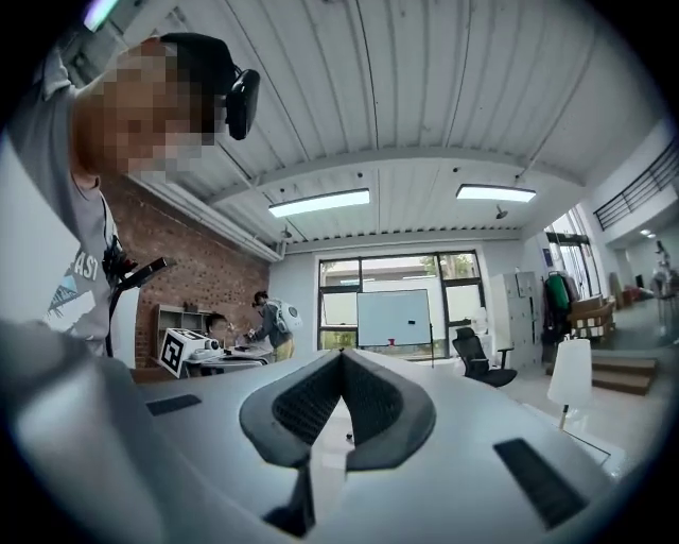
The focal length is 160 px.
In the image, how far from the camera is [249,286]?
2.907 m

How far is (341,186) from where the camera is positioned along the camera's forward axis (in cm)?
193.3

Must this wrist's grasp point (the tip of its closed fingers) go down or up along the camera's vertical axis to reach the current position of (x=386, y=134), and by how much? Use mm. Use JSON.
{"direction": "up", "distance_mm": 1353}

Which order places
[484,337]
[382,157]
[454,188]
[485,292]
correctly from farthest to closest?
[485,292]
[484,337]
[454,188]
[382,157]

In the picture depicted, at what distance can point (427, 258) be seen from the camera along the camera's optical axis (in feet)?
10.443

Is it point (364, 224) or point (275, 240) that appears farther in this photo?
point (275, 240)

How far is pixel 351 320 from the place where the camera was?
127.23 inches

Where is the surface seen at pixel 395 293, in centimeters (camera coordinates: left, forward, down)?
(-89.7, 255.1, 36.2)

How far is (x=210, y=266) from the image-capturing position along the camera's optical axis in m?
2.061

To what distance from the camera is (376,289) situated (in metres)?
3.259

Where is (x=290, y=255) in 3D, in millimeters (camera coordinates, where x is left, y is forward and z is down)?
(1164, 3605, -375)

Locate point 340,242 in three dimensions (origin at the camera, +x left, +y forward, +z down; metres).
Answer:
(0.011, 3.260, -0.595)

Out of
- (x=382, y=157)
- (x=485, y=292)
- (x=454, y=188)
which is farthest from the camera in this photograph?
(x=485, y=292)

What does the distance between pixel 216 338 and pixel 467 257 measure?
4520 millimetres

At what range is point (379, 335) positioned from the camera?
2439 millimetres

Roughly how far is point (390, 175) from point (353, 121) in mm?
801

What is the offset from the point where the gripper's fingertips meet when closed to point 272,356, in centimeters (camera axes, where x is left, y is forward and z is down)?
(125.3, 252.6, 150.6)

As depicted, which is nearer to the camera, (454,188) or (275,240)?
(454,188)

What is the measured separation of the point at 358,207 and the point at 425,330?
220.3 cm

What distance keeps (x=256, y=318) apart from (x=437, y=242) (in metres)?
4.032

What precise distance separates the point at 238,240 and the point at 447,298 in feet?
13.329

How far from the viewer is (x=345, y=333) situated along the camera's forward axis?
3.183 meters

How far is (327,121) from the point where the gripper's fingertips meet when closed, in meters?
1.725

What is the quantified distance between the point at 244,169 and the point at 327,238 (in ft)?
6.744

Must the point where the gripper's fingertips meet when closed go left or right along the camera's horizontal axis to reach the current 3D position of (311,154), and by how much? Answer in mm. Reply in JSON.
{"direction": "left", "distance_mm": 300}

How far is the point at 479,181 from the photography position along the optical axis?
5.125ft
